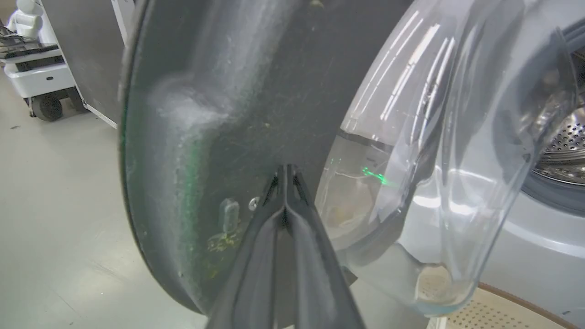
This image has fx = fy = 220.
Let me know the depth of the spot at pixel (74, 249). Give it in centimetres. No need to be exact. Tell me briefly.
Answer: Around 67 cm.
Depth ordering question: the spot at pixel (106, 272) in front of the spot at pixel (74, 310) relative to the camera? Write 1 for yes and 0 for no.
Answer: 0
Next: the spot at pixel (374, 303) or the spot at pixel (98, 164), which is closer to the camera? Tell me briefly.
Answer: The nearer one is the spot at pixel (374, 303).
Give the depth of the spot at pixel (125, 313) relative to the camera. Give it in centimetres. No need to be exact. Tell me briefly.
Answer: I'd say 53 cm.
